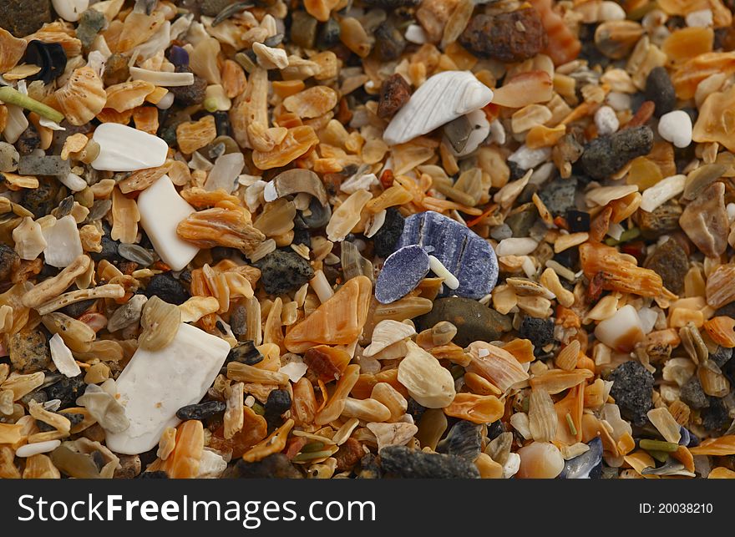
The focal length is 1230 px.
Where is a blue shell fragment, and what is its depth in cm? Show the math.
Pixel: (454, 251)
Edge pixels: (411, 215), (494, 285)
Apparent size = sqrt((494 - 411)^2 + (285 - 215)^2) = 109 px
Actual size: about 1.1 cm
Depth = focal length * actual size / apparent size = 1230 * 1.1 / 109 = 12.4 cm
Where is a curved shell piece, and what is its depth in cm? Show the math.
Pixel: (437, 105)
Edge pixels: (382, 135), (480, 82)
Apparent size = sqrt((480 - 382)^2 + (135 - 82)^2) = 111 px
Actual size: about 1.2 cm
Depth = focal length * actual size / apparent size = 1230 * 1.2 / 111 = 13.3 cm
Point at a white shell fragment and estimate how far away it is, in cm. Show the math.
Pixel: (164, 387)
Edge pixels: (111, 448), (210, 335)
Apparent size = sqrt((210 - 111)^2 + (448 - 335)^2) = 150 px
Actual size: about 1.4 cm
Depth = focal length * actual size / apparent size = 1230 * 1.4 / 150 = 11.5 cm
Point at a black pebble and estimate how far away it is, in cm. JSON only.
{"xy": [425, 464], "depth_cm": 11.5}
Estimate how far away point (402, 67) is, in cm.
13.5
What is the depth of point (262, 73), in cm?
13.2
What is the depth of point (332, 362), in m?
0.12
